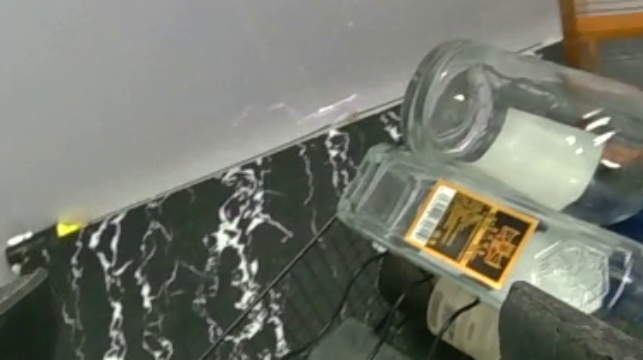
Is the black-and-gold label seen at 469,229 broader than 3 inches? no
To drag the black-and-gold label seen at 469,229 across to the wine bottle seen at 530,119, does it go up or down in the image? up
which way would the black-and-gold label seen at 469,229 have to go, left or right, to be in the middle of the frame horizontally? left
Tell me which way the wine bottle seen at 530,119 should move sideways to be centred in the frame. left
